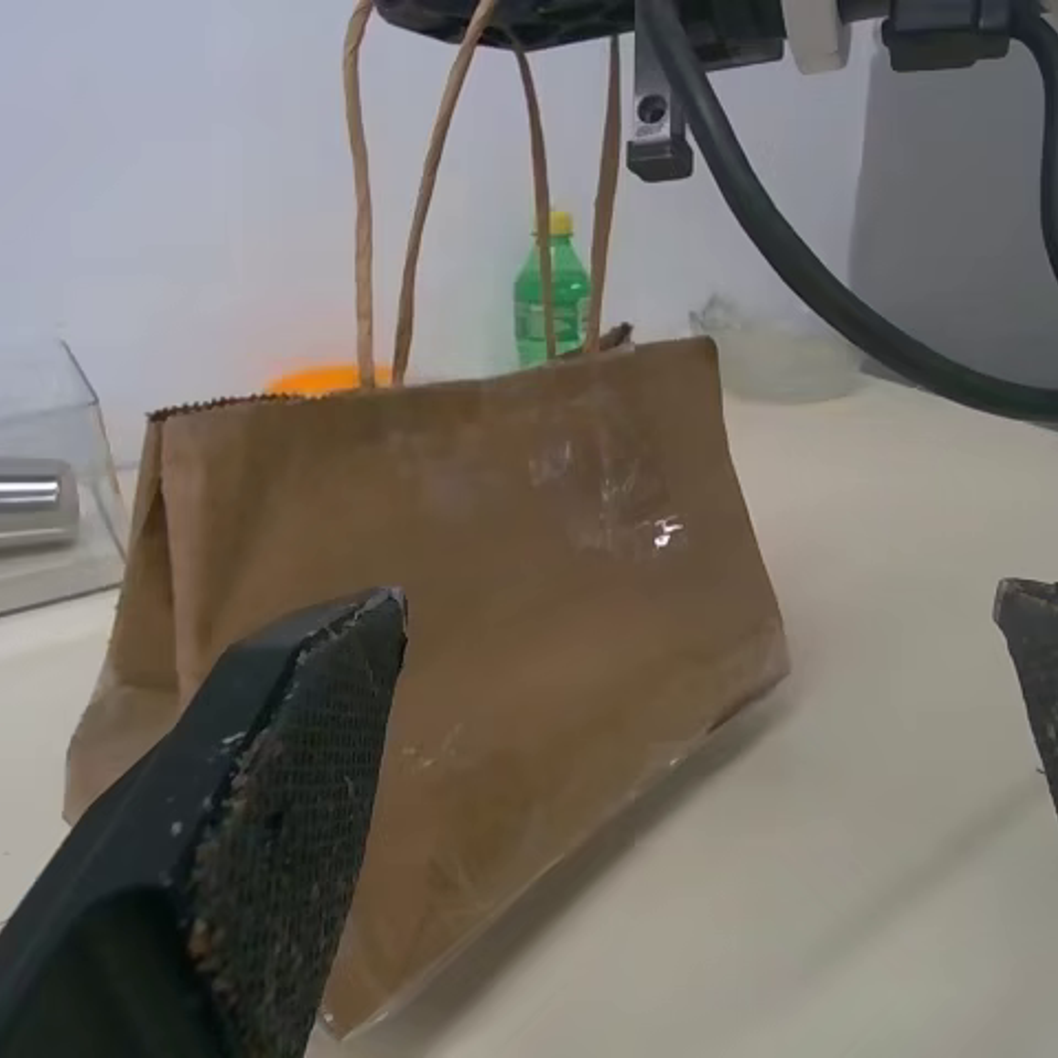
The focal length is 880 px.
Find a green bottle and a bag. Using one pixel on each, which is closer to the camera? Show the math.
Green bottle: at (525, 331), depth ~ 67.5 cm
Bag: at (554, 512), depth ~ 25.9 cm
Depths: 25.9 < 67.5
Closer to the camera: bag
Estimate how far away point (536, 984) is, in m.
0.234
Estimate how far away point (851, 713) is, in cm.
34.6
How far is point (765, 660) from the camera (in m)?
0.324
